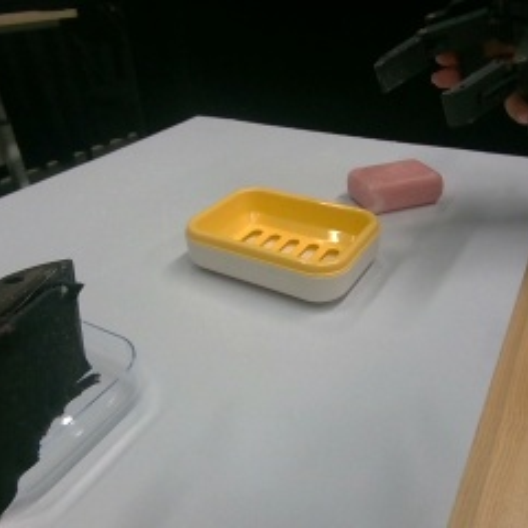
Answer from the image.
Prompt: From where this photo was taken, how far away is the pink soap bar?
(A) 22.6 centimetres (B) 11.9 centimetres (C) 42.9 centimetres (D) 6.3 centimetres
Response: (C) 42.9 centimetres

Prompt: What does the pink soap bar measure lengthwise?
(A) 63.5 centimetres (B) 8.2 centimetres (C) 32.1 centimetres (D) 16.2 centimetres
Response: (B) 8.2 centimetres

